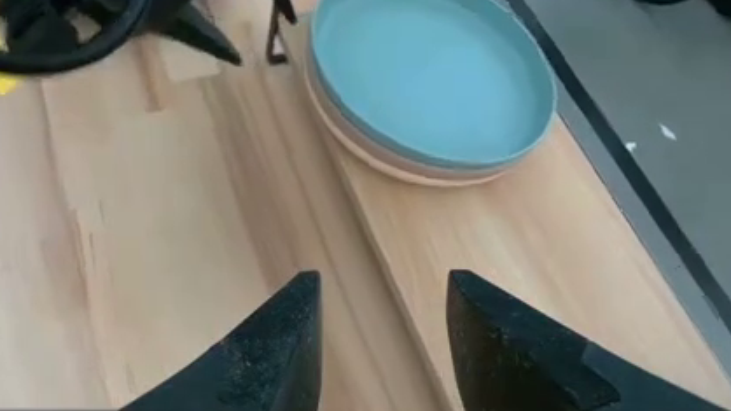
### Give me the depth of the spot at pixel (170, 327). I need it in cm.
about 36.0 centimetres

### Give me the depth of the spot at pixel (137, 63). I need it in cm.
about 44.6 centimetres

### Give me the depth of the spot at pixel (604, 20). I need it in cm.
about 210.1 centimetres

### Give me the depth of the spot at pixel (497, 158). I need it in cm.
about 39.6 centimetres

